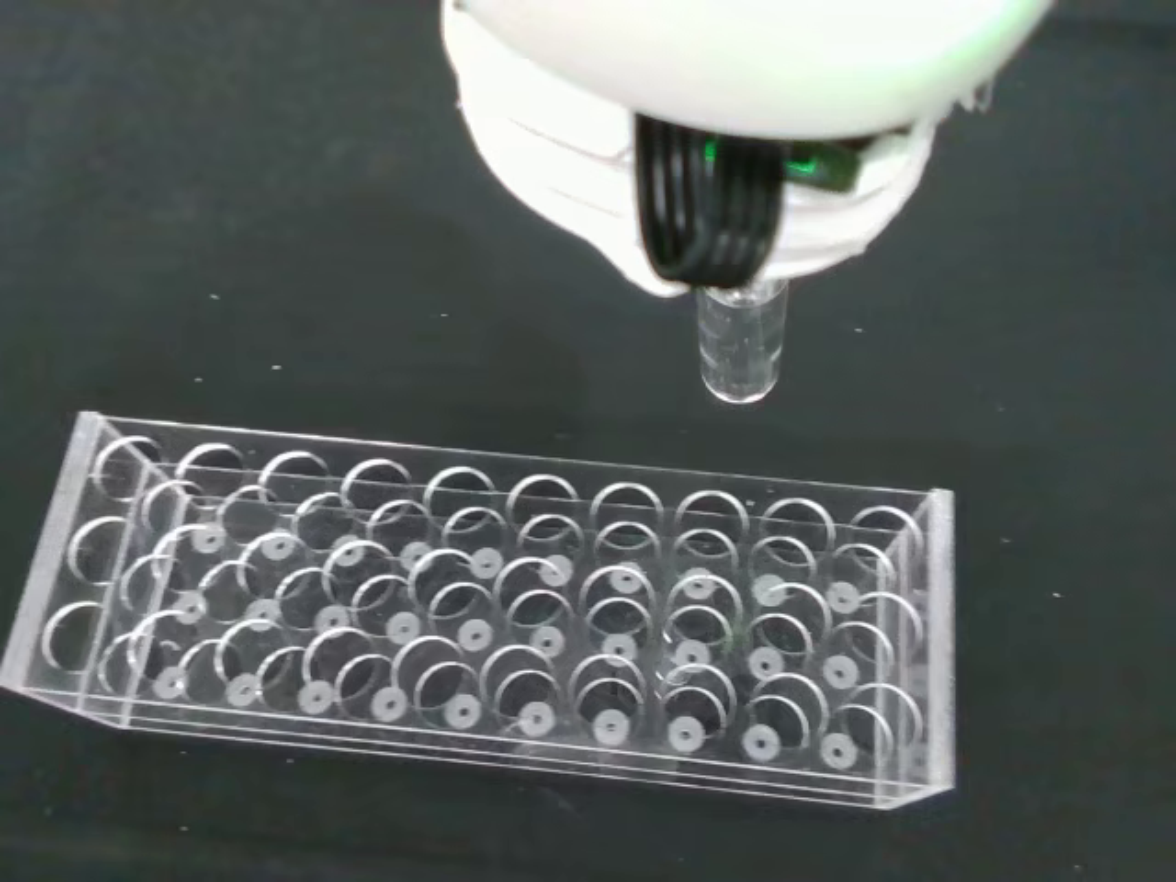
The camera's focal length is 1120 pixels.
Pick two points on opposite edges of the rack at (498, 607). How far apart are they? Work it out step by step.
Real size ~ 25.0 cm
Edges: (29, 568), (952, 653)
Size in the image = sqrt((952 - 29)**2 + (653 - 568)**2) = 927 px
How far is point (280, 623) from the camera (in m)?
0.373
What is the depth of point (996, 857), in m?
0.345
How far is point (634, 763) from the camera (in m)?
0.356
